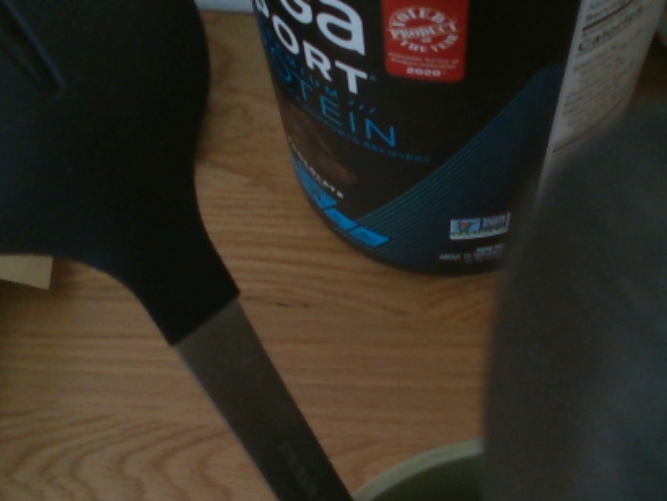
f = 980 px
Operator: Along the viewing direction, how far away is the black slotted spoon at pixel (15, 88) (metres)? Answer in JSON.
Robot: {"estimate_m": 0.151}
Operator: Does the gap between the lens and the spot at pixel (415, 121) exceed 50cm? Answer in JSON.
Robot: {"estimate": false}
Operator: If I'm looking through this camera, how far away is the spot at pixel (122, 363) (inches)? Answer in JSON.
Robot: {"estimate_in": 15.4}
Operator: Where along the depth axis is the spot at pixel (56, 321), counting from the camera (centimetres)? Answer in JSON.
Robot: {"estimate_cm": 40.1}
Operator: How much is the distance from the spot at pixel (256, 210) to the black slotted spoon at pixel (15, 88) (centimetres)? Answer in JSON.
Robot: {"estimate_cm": 26.2}
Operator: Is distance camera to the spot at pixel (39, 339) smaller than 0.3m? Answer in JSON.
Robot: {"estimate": false}
